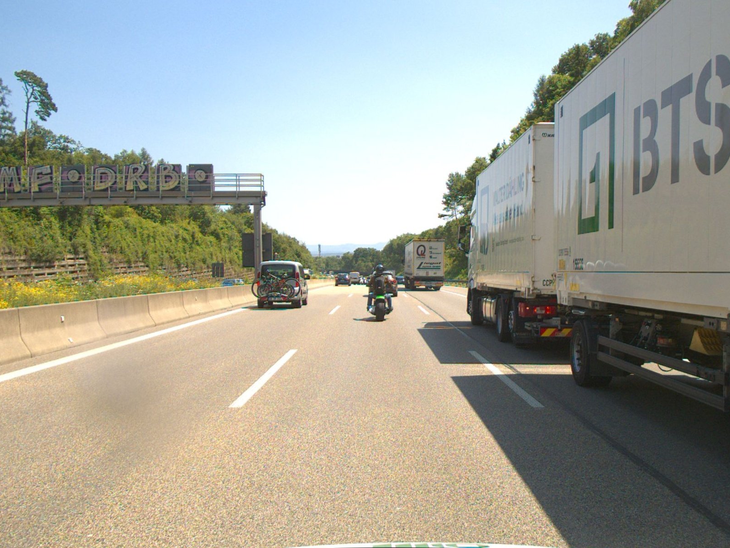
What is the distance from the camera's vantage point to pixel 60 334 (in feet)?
46.5

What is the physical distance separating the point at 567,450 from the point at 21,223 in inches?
2560

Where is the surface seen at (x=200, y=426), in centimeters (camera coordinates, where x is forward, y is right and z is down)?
(728, -161, 142)

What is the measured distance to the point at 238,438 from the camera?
676 centimetres

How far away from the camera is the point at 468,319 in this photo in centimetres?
2297

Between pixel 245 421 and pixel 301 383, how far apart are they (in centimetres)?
273

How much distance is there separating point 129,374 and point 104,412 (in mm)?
3009

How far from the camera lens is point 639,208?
25.3ft

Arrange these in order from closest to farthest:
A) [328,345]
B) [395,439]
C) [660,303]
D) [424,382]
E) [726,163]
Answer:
[726,163] → [395,439] → [660,303] → [424,382] → [328,345]

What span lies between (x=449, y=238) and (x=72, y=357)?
156 feet

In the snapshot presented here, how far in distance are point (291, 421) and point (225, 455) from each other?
1.38 metres

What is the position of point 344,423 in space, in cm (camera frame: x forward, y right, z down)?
(735, -20, 142)

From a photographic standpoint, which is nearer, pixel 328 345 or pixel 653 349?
pixel 653 349

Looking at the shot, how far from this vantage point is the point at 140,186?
1772 inches

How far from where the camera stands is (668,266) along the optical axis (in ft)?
22.5

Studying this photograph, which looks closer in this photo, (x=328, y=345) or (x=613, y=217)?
(x=613, y=217)

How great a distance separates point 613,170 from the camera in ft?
28.1

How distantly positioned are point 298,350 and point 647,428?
8.05 m

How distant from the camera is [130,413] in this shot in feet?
25.7

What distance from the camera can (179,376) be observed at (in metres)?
10.7

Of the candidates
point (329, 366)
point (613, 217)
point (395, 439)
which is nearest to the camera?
point (395, 439)

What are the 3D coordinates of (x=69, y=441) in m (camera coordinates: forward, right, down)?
(6.59, -2.60, 1.40)
